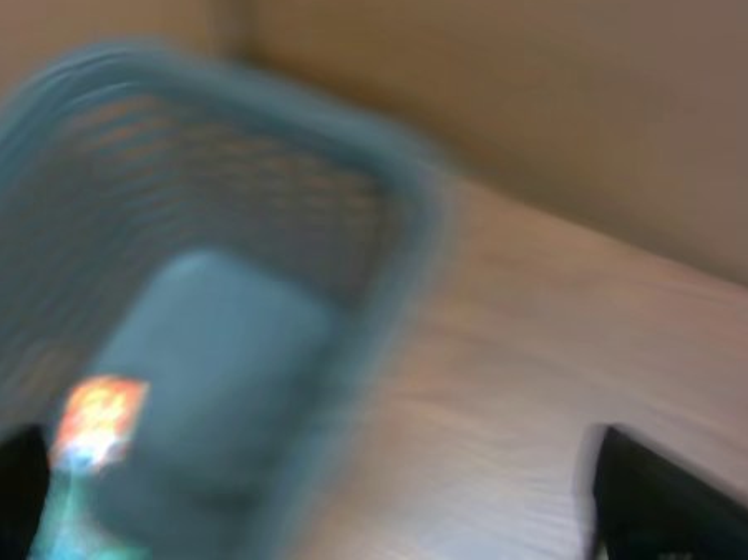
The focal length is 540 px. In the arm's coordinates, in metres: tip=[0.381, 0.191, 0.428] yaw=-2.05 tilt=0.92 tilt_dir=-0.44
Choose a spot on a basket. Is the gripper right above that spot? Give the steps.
Basket: pixel (277, 146)
Where the gripper would land: (331, 515)
Offset right in the image ≈ -0.034 m
Offset up in the image ≈ 0.221 m
Image right, in the arm's axes = (cos(yaw), sin(yaw)) = (cos(-2.05), sin(-2.05)) = (-0.461, -0.887)
Image up, in the arm's axes = (-sin(yaw), cos(yaw)) = (0.887, -0.461)
Move = offset right × image right + offset up × image up = -0.034 × (-0.461, -0.887) + 0.221 × (0.887, -0.461) = (0.212, -0.072) m
New position = tip + move = (0.381, 0.191) + (0.212, -0.072) = (0.593, 0.119) m
Distance to move = √(0.212² + (-0.072)²) = 0.224 m
Lined up (within 0.02 m)? 0.224 ≥ 0.02, so no
